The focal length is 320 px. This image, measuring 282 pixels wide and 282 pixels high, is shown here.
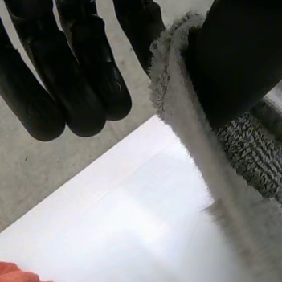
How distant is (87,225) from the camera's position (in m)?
0.524

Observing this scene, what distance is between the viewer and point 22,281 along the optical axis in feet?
1.205

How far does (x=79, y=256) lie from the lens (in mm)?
461

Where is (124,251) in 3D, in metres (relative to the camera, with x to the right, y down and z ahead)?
(-0.022, 0.149, 0.425)

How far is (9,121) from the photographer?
0.648 meters

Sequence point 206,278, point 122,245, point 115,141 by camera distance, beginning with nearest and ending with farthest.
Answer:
point 206,278
point 122,245
point 115,141

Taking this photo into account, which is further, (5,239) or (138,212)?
(5,239)

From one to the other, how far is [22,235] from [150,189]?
28.9 cm

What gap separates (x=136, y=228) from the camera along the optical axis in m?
0.452

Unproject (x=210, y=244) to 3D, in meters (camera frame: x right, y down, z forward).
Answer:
(0.079, 0.118, 0.363)

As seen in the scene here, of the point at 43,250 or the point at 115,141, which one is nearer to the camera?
the point at 43,250

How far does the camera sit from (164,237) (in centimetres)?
40.9

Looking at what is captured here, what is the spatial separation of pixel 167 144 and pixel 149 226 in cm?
21.9

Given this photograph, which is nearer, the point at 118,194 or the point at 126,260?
the point at 126,260

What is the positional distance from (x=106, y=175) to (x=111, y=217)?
0.149 metres

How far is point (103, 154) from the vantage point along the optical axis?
2.490 ft

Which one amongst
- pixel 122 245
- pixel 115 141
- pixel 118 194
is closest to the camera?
pixel 122 245

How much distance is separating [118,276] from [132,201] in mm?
147

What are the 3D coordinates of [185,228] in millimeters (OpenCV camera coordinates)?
(57, 111, 404)

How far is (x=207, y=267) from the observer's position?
0.340 metres

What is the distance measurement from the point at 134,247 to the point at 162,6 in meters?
0.583

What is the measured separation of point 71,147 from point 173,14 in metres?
0.410

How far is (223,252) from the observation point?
1.139 ft
